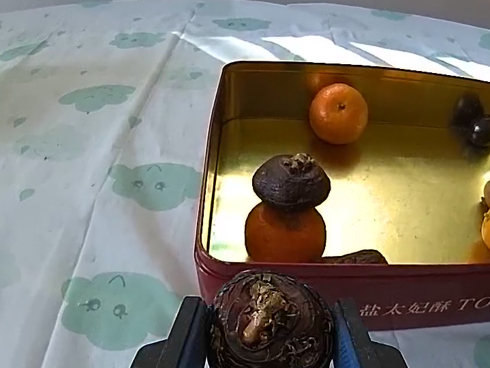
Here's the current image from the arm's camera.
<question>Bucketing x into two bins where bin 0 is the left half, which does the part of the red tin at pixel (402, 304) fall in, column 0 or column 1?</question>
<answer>column 1</answer>
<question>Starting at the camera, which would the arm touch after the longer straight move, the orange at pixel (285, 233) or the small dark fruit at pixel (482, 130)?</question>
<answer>the small dark fruit</answer>
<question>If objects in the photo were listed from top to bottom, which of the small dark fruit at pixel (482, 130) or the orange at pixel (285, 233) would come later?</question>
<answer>the orange</answer>
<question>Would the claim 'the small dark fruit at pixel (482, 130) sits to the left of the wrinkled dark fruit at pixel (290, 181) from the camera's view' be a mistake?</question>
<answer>yes</answer>
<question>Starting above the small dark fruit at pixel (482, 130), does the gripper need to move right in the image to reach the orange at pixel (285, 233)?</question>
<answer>no</answer>
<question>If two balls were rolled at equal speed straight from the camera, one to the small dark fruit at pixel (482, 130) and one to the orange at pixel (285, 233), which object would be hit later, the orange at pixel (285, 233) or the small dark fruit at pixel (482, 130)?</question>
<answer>the small dark fruit</answer>
